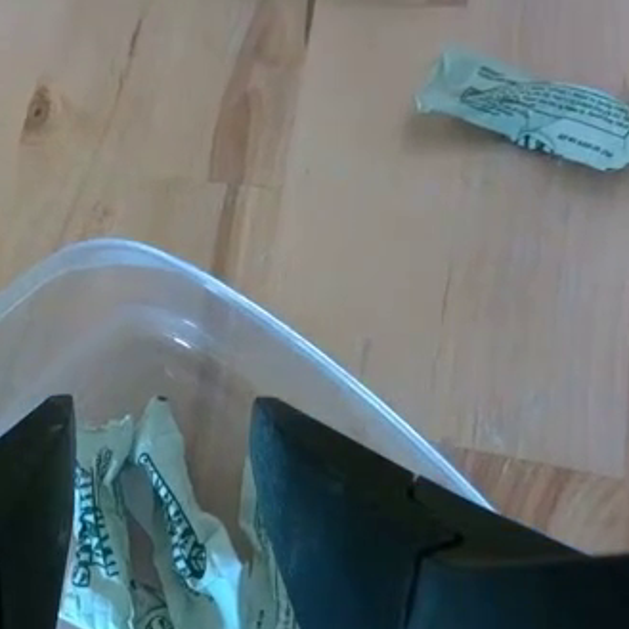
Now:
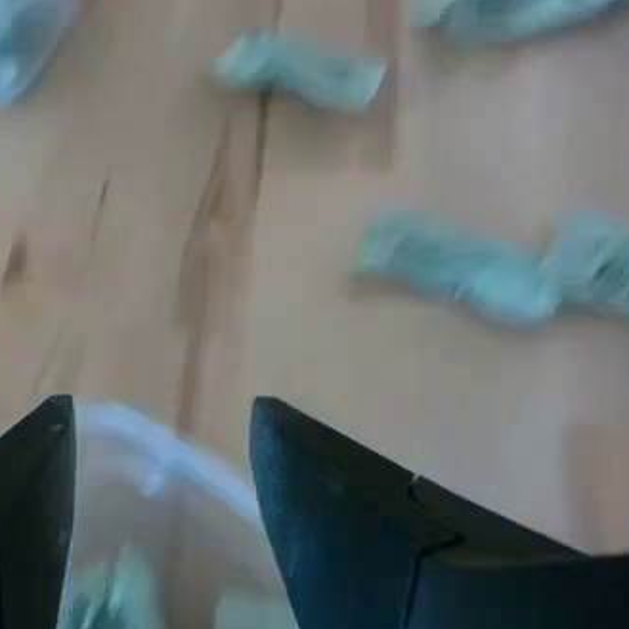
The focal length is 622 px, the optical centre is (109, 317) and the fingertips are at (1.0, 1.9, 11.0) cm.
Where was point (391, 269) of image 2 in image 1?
[458, 114]
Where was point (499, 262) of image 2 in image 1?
[585, 106]
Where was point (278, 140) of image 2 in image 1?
out of view
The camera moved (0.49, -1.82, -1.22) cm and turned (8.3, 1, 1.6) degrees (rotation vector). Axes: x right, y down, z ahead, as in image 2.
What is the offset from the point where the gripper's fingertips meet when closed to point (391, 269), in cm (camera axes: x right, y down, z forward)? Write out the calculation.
Same point in image 1: (458, 114)
Lens distortion: small
Without the rotation = (458, 114) rotated by (-8.3, -1, -1.6) degrees = (427, 202)
Parallax in y = 202 − 269 = -67 px
Pixels from centre = 202 − 317 = -115 px
Depth = (focal length × move down − pixels from centre × move ahead) / parallax = (622 × (-1.82) − (-115) × (-1.22)) / (-67) = (-1132.04 − 140.3) / (-67) = -1272.34 / (-67) = 19.0 cm
Right of the camera = (x − centre x) × depth / focal length = (391 − 109) × 19.0 / 622 = 8.6 cm
Down from the camera = (y − centre y) × depth / focal length = (269 − 317) × 19.0 / 622 = -1.5 cm
From the fingertips = (right, down, depth) − fingertips = (8.6, -1.5, 19.0) − (1.0, 1.9, 11.0) = (7.6, -3.4, 8.0) cm
If I closed now, would that point be between the fingertips? no
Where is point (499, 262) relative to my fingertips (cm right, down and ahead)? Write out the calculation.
Same point in image 1: (585, 106)
Lens distortion: small
Without the rotation = (585, 106) rotated by (-8.3, -1, -1.6) degrees = (546, 192)
Parallax in y = 192 − 262 = -70 px
Pixels from centre = 192 − 317 = -125 px
Depth = (focal length × move down − pixels from centre × move ahead) / parallax = (622 × (-1.82) − (-125) × (-1.22)) / (-70) = (-1132.04 − 152.5) / (-70) = -1284.54 / (-70) = 18.4 cm
Right of the camera = (x − centre x) × depth / focal length = (499 − 109) × 18.4 / 622 = 11.5 cm
Down from the camera = (y − centre y) × depth / focal length = (262 − 317) × 18.4 / 622 = -1.6 cm
From the fingertips = (right, down, depth) − fingertips = (11.5, -1.6, 18.4) − (1.0, 1.9, 11.0) = (10.5, -3.5, 7.4) cm
If I closed now, would that point be between the fingertips? no
